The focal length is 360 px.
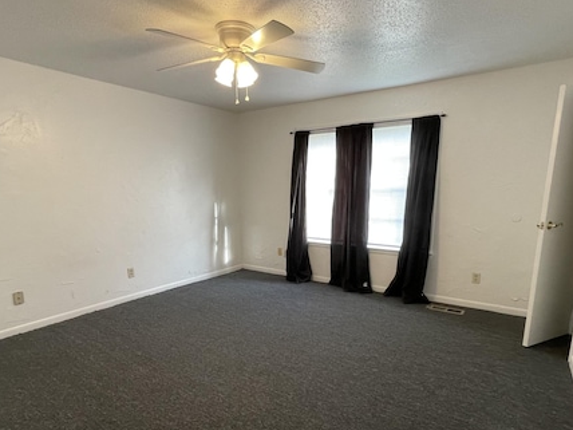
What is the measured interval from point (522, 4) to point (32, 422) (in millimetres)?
3522

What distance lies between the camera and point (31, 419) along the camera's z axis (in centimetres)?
183

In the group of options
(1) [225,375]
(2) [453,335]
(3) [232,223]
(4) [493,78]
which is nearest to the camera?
(1) [225,375]

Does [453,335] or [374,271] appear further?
[374,271]

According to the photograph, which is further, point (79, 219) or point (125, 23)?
point (79, 219)

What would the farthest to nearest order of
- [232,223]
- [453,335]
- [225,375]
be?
[232,223] → [453,335] → [225,375]

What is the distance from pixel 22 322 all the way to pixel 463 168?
4268 millimetres

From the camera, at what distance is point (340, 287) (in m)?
4.32

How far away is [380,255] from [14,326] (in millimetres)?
3610

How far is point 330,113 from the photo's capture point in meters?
4.40

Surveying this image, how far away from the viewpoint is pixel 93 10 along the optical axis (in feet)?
7.23

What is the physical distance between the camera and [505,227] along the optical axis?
3.39m

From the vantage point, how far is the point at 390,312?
3.44 m

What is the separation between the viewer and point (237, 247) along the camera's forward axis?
525 centimetres

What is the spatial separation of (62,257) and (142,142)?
1427 millimetres

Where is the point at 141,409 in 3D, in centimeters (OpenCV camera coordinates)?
(-82, 110, 192)

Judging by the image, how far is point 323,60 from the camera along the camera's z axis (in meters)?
3.03

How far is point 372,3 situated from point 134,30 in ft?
4.89

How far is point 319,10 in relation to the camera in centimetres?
221

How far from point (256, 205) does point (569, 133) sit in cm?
353

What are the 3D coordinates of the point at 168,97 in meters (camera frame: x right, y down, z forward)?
(-1.31, -1.27, 4.17)

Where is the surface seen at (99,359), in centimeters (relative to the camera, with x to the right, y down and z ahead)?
(-134, 105, 249)

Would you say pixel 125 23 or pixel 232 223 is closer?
pixel 125 23
